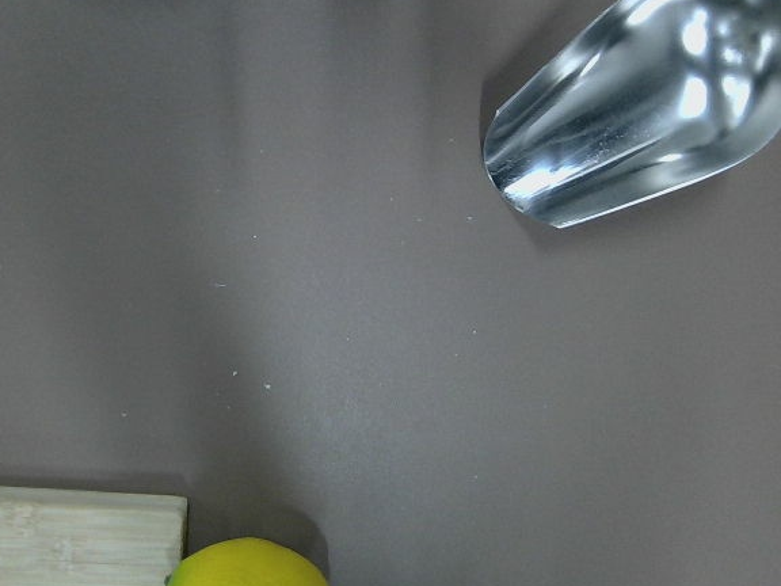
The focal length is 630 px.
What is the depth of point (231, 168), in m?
0.33
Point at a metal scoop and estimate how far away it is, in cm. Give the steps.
Location: (662, 96)
Edge pixels: (592, 23), (704, 178)
Size in pixels = √((704 - 592)² + (178 - 23)²) = 191 px
Physical size ≈ 9.6 cm
Distance = focal length × physical size / size in pixels = 630 × 9.6 / 191 = 31.7 cm
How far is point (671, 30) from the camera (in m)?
0.30
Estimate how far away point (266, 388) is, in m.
0.35
